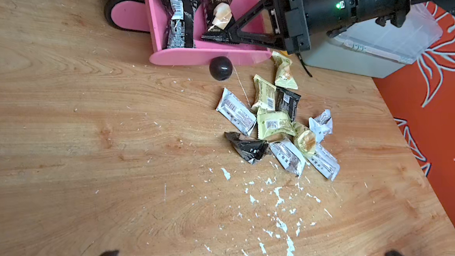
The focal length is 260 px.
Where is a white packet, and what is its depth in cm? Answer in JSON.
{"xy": [233, 109], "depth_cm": 43.4}
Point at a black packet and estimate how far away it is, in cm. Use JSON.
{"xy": [182, 2], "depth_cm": 30.8}
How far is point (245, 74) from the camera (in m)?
0.52
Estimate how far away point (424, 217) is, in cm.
60.4
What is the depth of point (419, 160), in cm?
77.5
